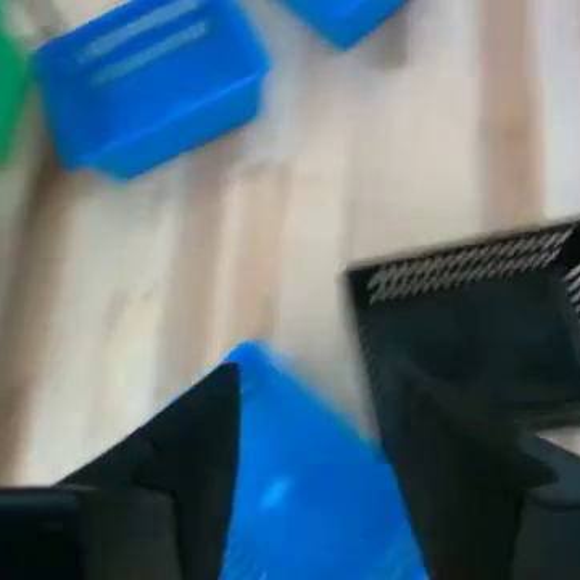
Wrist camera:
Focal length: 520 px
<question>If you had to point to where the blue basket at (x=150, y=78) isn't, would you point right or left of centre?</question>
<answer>Right.</answer>
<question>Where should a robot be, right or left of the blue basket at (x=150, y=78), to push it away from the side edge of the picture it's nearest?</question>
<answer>Left.</answer>
